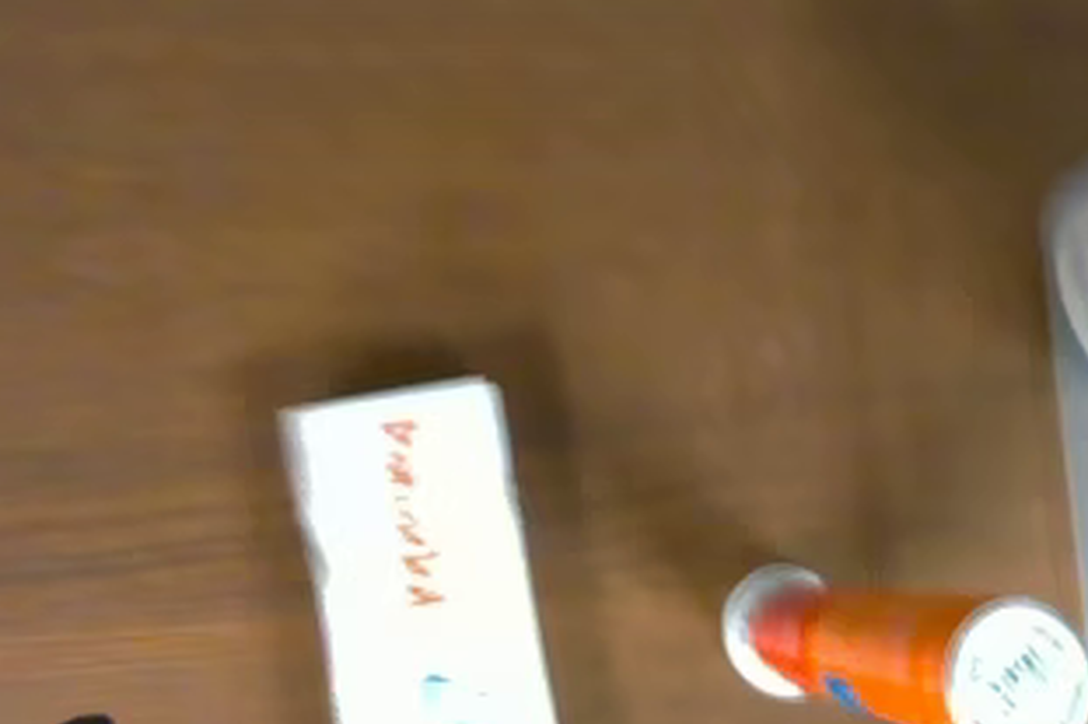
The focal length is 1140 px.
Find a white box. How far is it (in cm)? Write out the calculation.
Pixel: (400, 459)
Edges: (330, 658), (536, 621)
Apparent size = sqrt((536 - 330)^2 + (658 - 621)^2) = 209 px
Physical size: about 5.0 cm
Depth = focal length * physical size / apparent size = 1140 * 5.0 / 209 = 27.3 cm
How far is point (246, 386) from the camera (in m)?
0.307
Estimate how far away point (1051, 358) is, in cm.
35.7
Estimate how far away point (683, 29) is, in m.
0.349
